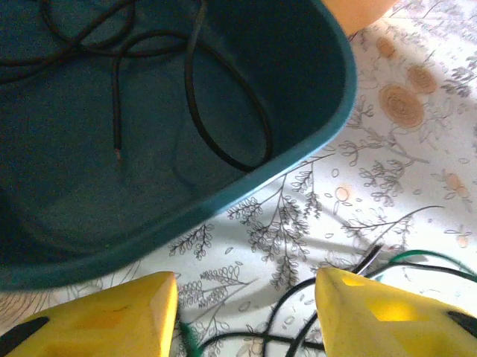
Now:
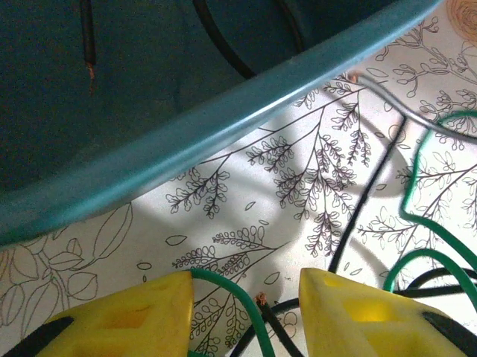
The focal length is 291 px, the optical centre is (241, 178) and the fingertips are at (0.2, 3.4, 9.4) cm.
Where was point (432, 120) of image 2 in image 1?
[369, 183]
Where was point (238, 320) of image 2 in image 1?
[218, 339]
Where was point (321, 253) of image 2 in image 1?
[282, 288]
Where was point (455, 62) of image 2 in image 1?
[386, 138]
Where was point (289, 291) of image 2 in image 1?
[257, 317]
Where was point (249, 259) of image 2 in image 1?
[227, 292]
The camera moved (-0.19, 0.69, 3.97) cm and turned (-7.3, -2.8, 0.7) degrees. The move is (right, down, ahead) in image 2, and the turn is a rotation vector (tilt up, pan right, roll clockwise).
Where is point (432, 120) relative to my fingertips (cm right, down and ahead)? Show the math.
Same point in image 1: (369, 183)
Lens distortion: small
Without the rotation = (369, 183) rotated by (7.3, 2.8, -0.7) degrees = (387, 144)
Parallax in x = 387 - 432 = -45 px
Pixels from centre = 387 - 241 = 146 px
Depth = (focal length * move right - pixels from centre * move ahead) / parallax = (291 * (-0.19) - 146 * 3.97) / (-45) = (-55.29 - 579.62) / (-45) = -634.91 / (-45) = 14.1 cm
Right of the camera ~ 9.4 cm
Down from the camera ~ -2.9 cm
Offset = (right, down, depth) - fingertips = (9.4, -2.9, 14.1) - (0.2, 3.4, 9.4) = (9.2, -6.3, 4.7) cm
If I closed now, would that point be between the fingertips? no
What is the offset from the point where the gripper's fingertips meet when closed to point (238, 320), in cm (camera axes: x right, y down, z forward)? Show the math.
Same point in image 1: (218, 339)
Lens distortion: small
Without the rotation = (218, 339) rotated by (7.3, 2.8, -0.7) degrees = (235, 293)
Parallax in y = 293 - 320 = -27 px
Pixels from centre = 293 - 178 = 115 px
Depth = (focal length * move down - pixels from centre * move ahead) / parallax = (291 * 0.69 - 115 * 3.97) / (-27) = (200.79 - 456.55) / (-27) = -255.76 / (-27) = 9.5 cm
Right of the camera = (x - centre x) * depth / focal length = (238 - 241) * 9.5 / 291 = -0.1 cm
Down from the camera = (y - centre y) * depth / focal length = (320 - 178) * 9.5 / 291 = 4.6 cm
Offset = (right, down, depth) - fingertips = (-0.1, 4.6, 9.5) - (0.2, 3.4, 9.4) = (-0.3, 1.2, 0.1) cm
If I closed now, would that point be between the fingertips? maybe
